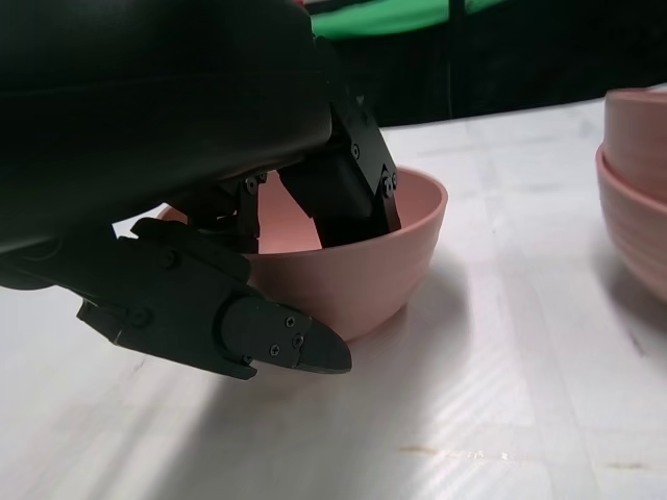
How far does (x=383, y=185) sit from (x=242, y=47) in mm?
68

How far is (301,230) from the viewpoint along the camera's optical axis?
233 mm

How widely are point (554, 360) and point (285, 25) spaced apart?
0.474ft

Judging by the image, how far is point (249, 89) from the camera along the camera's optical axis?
2.79 inches

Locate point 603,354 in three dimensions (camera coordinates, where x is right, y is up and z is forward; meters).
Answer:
(0.098, -0.039, 0.151)

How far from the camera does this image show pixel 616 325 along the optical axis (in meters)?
0.16

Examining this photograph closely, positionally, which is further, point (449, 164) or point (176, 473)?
point (449, 164)

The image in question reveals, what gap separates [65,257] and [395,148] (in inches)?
13.54

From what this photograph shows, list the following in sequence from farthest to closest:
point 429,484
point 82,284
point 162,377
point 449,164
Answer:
1. point 449,164
2. point 162,377
3. point 429,484
4. point 82,284

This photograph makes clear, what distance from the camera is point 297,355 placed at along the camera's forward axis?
116 millimetres

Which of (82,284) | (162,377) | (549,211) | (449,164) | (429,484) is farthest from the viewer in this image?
(449,164)

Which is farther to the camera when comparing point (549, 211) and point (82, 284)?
point (549, 211)

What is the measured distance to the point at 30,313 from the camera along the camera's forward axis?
248mm

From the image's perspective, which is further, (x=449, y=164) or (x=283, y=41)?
(x=449, y=164)

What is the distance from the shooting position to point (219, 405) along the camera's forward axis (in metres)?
0.16

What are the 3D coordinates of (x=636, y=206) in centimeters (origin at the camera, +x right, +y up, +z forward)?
(9.9, 1.4, 13.7)

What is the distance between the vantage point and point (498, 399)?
0.469 feet

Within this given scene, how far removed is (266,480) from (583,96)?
2.603ft

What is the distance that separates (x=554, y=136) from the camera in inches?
13.39

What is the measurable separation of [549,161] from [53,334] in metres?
0.34

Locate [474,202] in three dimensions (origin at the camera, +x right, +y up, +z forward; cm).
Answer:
(8.8, 3.1, 26.7)

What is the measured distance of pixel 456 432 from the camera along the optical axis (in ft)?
0.44

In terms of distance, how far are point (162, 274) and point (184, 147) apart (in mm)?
34
